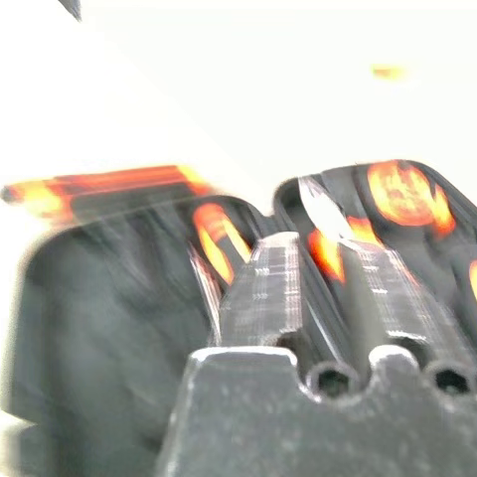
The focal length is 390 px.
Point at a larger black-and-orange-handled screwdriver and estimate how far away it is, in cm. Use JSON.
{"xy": [226, 248], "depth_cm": 23.0}
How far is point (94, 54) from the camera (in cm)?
42.7
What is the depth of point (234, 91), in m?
0.392
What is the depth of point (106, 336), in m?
0.200
